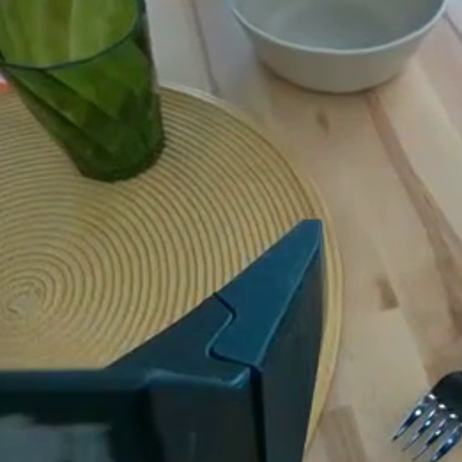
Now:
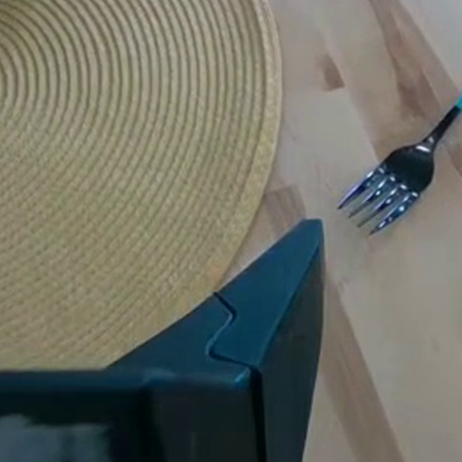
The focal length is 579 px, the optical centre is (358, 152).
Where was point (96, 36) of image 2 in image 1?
[178, 246]
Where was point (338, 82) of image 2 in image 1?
[394, 302]
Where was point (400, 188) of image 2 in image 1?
[450, 418]
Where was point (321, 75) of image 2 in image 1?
[378, 294]
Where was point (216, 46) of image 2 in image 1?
hidden
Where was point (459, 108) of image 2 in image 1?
out of view
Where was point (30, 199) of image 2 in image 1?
hidden
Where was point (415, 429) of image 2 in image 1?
out of view
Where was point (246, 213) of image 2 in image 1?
hidden
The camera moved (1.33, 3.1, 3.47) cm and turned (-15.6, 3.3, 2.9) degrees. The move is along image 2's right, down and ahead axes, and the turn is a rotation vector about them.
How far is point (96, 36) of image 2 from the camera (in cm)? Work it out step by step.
Same point in image 1: (178, 246)
Lens distortion: small
Without the rotation = (178, 246) rotated by (15.6, -3.3, -2.9) degrees = (143, 98)
Shift in y = 98 - 36 = 62 px
Pixels from centre = 98 - 152 = -54 px
Depth = (focal length * move down - pixels from centre * move ahead) / shift = (579 * 3.1 - (-54) * 3.47) / 62 = (1794.9 - (-187.38)) / 62 = 1982.28 / 62 = 32.0 cm
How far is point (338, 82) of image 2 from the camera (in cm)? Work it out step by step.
Same point in image 1: (394, 302)
Lens distortion: small
Without the rotation = (394, 302) rotated by (15.6, -3.3, -2.9) degrees = (363, 140)
Shift in y = 140 - 82 = 58 px
Pixels from centre = 140 - 152 = -12 px
Depth = (focal length * move down - pixels from centre * move ahead) / shift = (579 * 3.1 - (-12) * 3.47) / 58 = (1794.9 - (-41.64)) / 58 = 1836.54 / 58 = 31.7 cm
